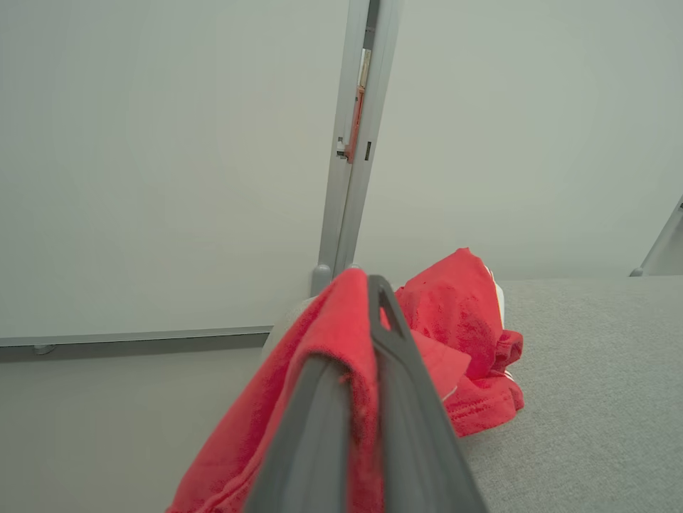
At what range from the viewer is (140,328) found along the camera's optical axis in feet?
2.199

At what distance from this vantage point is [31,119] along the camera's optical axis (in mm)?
468

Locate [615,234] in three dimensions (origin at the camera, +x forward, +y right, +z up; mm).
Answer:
(859, 711, 56)

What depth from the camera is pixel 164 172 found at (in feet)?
1.797

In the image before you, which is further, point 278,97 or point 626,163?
point 626,163

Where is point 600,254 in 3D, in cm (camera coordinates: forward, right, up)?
(88.0, 68.4, 0.6)

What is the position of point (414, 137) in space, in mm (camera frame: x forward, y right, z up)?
(617, 132, 213)

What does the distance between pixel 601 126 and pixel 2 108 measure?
3.363ft

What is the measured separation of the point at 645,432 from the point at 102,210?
2.370 feet

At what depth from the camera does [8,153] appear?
0.479 metres

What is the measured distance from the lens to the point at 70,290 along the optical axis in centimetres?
59.7

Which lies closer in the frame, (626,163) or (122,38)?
(122,38)

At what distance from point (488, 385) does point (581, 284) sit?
16.38 inches

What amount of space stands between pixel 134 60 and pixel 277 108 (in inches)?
7.83

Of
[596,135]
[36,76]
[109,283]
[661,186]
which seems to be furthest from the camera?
[661,186]

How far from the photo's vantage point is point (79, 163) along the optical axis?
51.0 cm

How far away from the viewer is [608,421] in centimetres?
27.9

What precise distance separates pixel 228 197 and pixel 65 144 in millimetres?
234

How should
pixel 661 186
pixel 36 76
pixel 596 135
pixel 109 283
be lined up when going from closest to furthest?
pixel 36 76
pixel 109 283
pixel 596 135
pixel 661 186

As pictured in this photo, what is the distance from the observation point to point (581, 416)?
0.281 m

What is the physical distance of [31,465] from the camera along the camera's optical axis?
0.494m

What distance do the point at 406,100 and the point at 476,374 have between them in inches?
19.23

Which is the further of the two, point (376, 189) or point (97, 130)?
point (376, 189)
